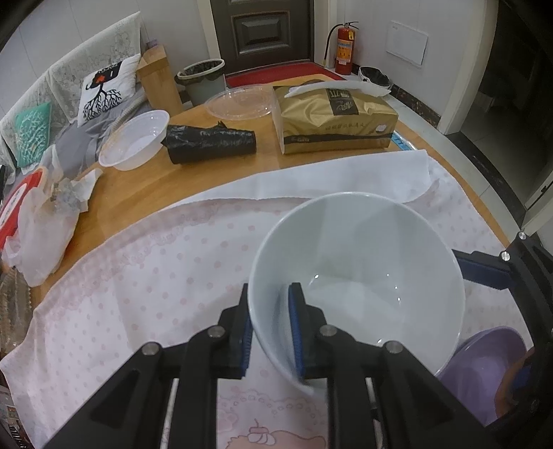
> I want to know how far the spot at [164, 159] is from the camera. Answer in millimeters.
294 mm
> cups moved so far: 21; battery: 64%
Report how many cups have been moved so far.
21 cups
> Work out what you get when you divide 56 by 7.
Dividing 56 by 7 gives 8.
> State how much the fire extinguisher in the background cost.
Can't tell from the photo.
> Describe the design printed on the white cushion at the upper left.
It has a dark tree with bare branches on it.
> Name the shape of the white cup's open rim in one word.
Round
